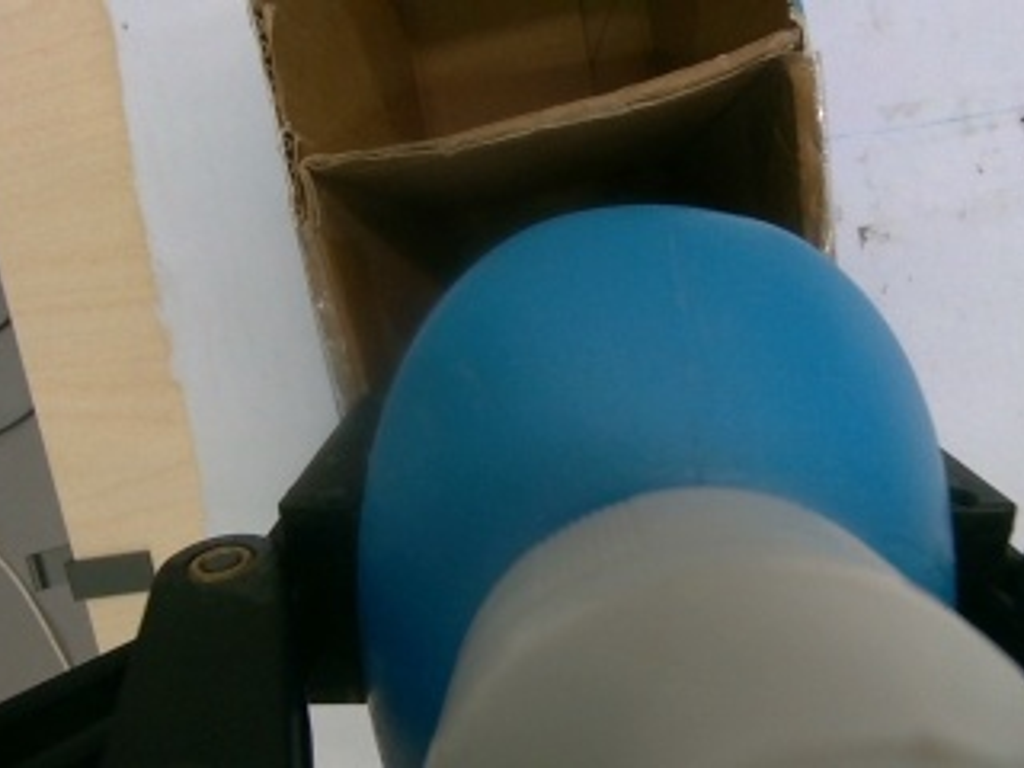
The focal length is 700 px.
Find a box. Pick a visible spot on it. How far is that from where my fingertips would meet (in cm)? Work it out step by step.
Where the fingertips would meet: pixel (603, 432), depth ≈ 11.4 cm
Box: pixel (411, 148), depth ≈ 12.8 cm
Ahead = object depth - fingertip depth = 12.8 - 11.4 = 1.4 cm
Right of the fingertips ≈ -3.4 cm
Down from the fingertips ≈ -5.1 cm
Total distance = sqrt(ahead^2 + right^2 + down^2) = sqrt(1.4^2 + (-3.4)^2 + (-5.1)^2) = 6.3 cm
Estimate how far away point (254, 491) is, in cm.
32.0
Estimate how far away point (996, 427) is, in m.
0.293
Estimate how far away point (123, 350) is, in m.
0.327
